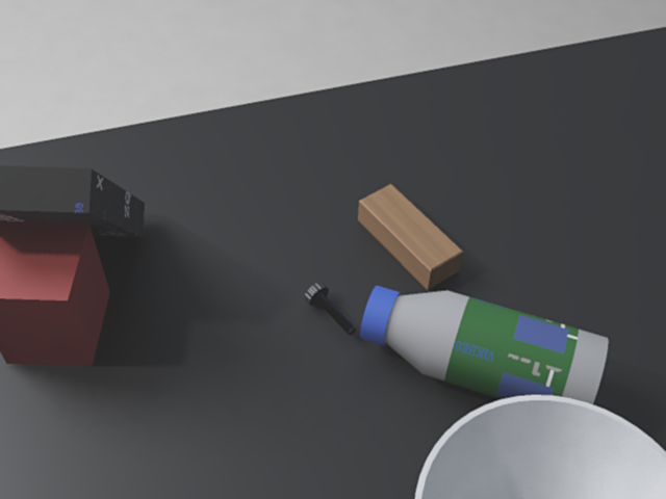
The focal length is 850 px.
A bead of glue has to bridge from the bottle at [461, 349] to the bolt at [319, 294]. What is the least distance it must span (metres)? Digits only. 0.006
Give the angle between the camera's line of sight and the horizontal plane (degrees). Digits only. 50
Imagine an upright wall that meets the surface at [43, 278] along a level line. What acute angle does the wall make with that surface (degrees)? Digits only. 90
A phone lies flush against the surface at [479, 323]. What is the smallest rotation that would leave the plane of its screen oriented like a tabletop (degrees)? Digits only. 7
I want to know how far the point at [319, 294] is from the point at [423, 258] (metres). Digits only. 0.064
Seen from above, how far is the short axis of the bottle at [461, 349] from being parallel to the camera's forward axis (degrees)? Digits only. 20
